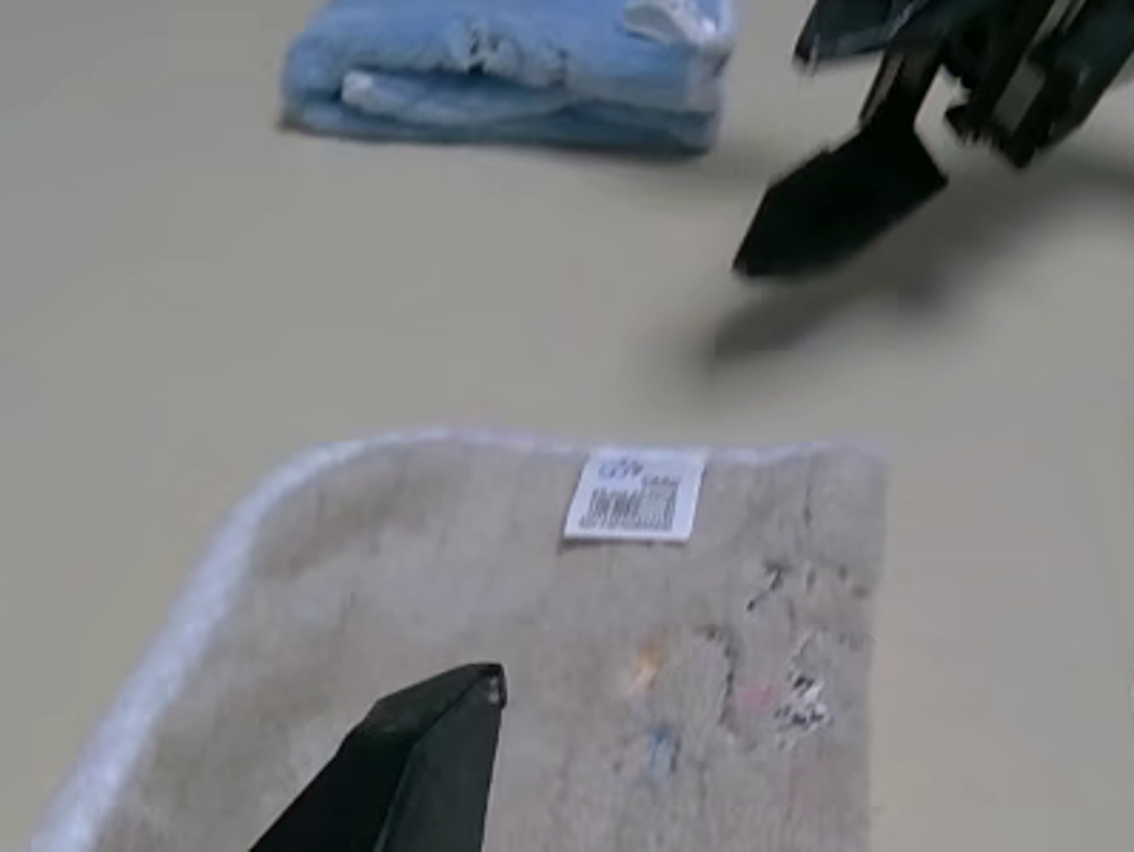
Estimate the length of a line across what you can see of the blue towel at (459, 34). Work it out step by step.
Actual span ≈ 15.8 cm
Edges: (308, 28), (729, 45)
Span in pixels = √((729 − 308)² + (45 − 28)²) = 421 px
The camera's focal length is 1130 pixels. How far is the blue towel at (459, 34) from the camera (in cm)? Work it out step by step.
Depth = focal length × actual span / span in pixels = 1130 × 15.8 / 421 = 42.4 cm
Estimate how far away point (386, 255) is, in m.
0.373
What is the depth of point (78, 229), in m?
0.377
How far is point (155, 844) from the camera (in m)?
0.215
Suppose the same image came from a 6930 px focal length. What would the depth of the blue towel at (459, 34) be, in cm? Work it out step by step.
Depth = focal length × actual span / span in pixels = 6930 × 15.8 / 421 = 260.1 cm
